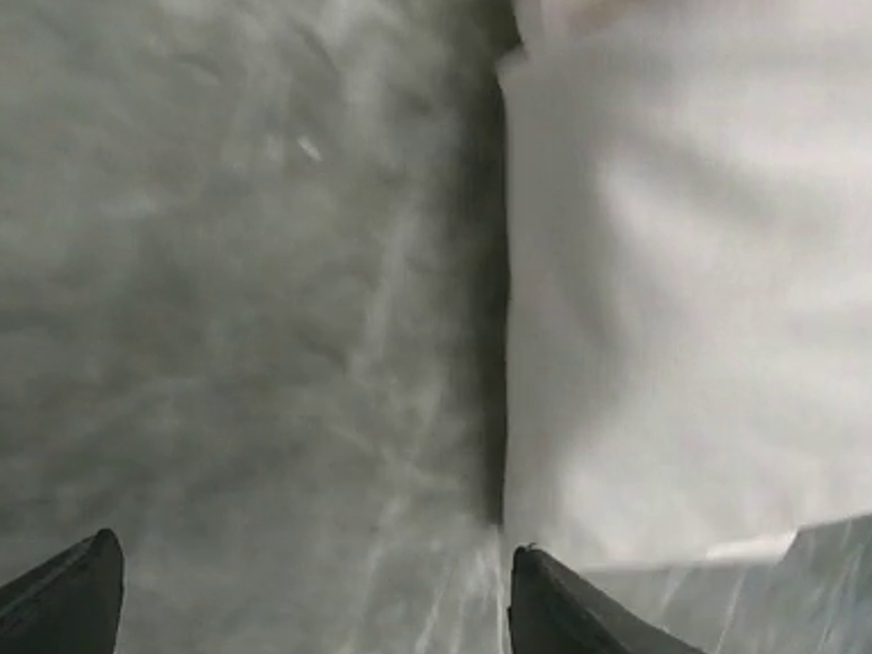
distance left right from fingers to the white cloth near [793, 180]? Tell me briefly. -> Roughly 8.3 centimeters right.
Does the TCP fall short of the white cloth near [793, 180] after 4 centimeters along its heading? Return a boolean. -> true
